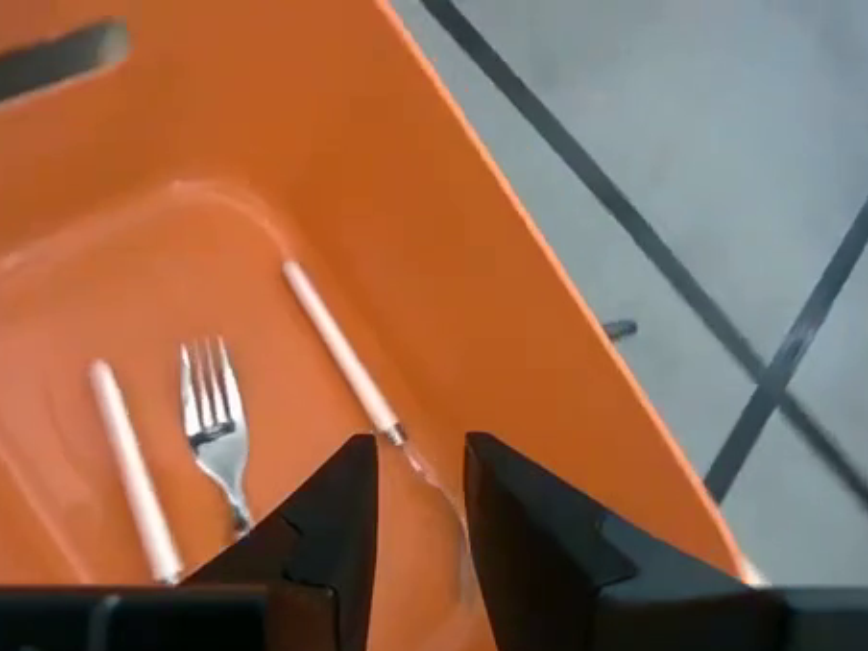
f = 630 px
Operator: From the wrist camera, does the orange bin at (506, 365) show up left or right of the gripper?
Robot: From the hand's current position, the orange bin at (506, 365) is to the right.
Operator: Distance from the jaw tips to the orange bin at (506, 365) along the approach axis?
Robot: Projected onto the approach axis, the distance from the fingertips to the orange bin at (506, 365) comes to 11.3 centimeters.
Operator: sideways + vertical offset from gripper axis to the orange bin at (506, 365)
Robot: In the gripper frame, pointing the fingers straight at the orange bin at (506, 365) calls for a shift of 4.0 centimeters right and 3.0 centimeters down.
